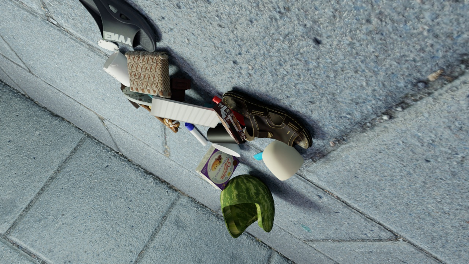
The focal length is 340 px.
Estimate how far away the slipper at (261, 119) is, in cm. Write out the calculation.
Edge pixels: (222, 101), (312, 141)
Real size across the line of sight ≈ 25.6 cm
Apparent size = √((312 - 222)² + (141 - 101)²) = 98 px
Distance from the camera = focal length · real size / apparent size = 340 · 25.6 / 98 = 88.8 cm
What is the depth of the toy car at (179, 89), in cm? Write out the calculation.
Edge pixels: (180, 78), (180, 101)
Real size across the line of sight ≈ 7.1 cm
Apparent size = 101 - 78 = 23 px
Distance from the camera = focal length · real size / apparent size = 340 · 7.1 / 23 = 105.0 cm
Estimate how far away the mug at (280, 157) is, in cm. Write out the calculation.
Edge pixels: (268, 144), (295, 173)
Real size across the line of sight ≈ 11.7 cm
Apparent size = √((295 - 268)² + (173 - 144)²) = 40 px
Distance from the camera = focal length · real size / apparent size = 340 · 11.7 / 40 = 99.4 cm
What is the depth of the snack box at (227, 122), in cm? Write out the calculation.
Edge pixels: (215, 96), (243, 142)
Real size across the line of sight ≈ 15.1 cm
Apparent size = √((243 - 215)² + (142 - 96)²) = 54 px
Distance from the camera = focal length · real size / apparent size = 340 · 15.1 / 54 = 95.1 cm
